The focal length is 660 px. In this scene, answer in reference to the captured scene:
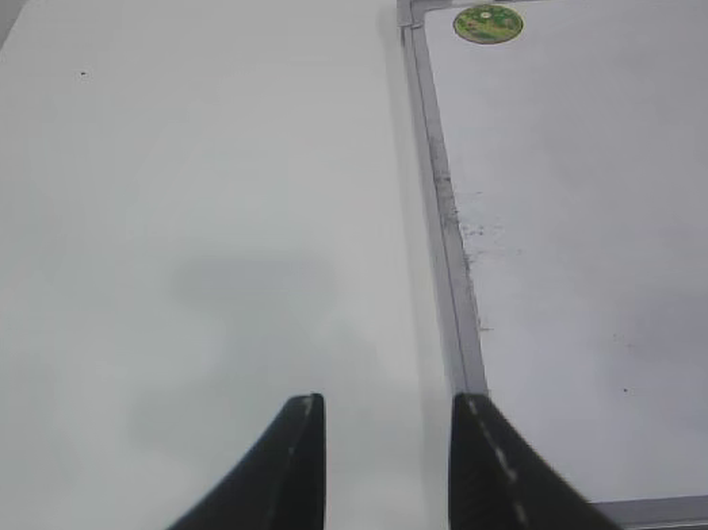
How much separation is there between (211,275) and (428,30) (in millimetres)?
273

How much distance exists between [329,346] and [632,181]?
215 millimetres

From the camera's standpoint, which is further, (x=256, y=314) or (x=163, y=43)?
(x=163, y=43)

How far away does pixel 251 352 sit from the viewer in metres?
0.362

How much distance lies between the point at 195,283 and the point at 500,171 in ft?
0.664

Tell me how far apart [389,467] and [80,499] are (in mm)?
146

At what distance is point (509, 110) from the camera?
46.1 centimetres

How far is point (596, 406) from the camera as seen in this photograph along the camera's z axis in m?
0.321

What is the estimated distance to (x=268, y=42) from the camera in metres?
0.542

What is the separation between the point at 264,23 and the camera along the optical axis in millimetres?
559

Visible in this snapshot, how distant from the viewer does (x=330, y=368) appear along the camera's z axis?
1.150 ft

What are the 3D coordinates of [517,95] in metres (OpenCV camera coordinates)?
(0.116, -0.121, 0.471)

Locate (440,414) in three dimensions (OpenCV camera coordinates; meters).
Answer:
(0.043, 0.074, 0.329)

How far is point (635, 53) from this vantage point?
0.487 metres

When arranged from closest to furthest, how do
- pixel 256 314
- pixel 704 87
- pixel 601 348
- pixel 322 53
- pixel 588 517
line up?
pixel 588 517
pixel 601 348
pixel 256 314
pixel 704 87
pixel 322 53

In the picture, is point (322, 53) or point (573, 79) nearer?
point (573, 79)

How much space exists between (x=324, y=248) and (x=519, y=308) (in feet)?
0.398

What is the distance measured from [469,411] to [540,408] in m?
0.232

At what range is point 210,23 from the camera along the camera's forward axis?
566 mm

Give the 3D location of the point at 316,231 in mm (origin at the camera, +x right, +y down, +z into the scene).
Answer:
(-23, -21, 412)

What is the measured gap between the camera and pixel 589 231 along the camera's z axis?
0.388 meters

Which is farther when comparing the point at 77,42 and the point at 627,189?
the point at 77,42

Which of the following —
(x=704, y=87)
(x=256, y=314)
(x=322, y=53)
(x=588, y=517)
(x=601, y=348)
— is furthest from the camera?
(x=322, y=53)
